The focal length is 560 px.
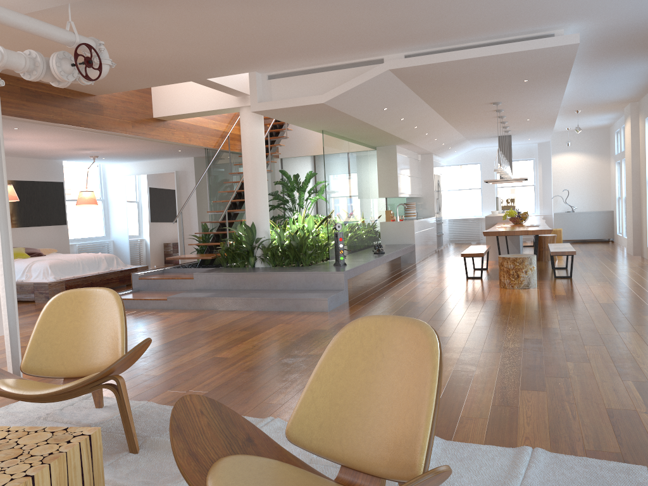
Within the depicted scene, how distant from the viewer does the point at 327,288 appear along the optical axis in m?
6.75

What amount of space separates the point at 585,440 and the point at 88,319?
2.65 meters

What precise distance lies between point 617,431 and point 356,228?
700cm

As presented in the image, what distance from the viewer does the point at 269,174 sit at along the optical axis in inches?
471

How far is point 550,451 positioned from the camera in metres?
2.49

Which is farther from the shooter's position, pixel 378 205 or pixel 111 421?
pixel 378 205

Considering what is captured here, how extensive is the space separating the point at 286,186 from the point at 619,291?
620 cm

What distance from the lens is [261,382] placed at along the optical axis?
3717 mm

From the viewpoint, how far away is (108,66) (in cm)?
429

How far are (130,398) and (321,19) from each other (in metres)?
3.30

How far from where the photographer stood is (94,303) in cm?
323

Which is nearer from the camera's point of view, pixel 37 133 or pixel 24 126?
pixel 24 126

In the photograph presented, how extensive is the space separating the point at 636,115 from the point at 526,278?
4.90 meters

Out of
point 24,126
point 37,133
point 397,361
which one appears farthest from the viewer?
point 37,133

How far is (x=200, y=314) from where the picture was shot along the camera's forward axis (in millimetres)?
6409

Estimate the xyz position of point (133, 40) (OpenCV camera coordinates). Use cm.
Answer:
(-169, -180, 498)

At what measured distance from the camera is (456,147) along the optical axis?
1328 cm

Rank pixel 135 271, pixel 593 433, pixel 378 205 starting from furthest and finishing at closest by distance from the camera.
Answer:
pixel 378 205 > pixel 135 271 > pixel 593 433

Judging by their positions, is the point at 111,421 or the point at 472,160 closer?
the point at 111,421

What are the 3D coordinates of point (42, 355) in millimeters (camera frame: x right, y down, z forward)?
(-1526, 609, 3044)

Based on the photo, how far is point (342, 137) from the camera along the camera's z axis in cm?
892

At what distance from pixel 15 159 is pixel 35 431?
391 inches

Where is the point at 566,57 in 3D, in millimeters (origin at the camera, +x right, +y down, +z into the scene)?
(2444, -1875, 5666)
